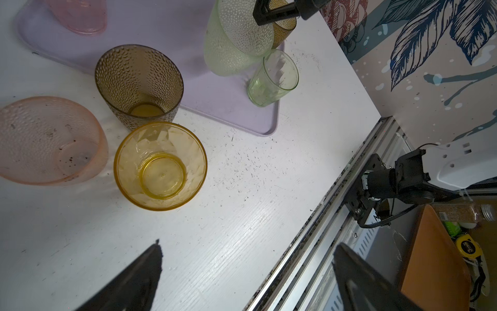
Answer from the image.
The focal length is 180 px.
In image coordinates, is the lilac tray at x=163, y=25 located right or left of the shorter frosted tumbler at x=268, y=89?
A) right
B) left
B

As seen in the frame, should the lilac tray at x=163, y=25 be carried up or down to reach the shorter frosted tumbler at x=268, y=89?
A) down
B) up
A

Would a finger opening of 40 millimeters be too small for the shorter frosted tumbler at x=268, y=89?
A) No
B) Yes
B

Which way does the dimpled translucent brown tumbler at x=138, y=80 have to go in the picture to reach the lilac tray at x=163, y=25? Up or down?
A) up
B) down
A

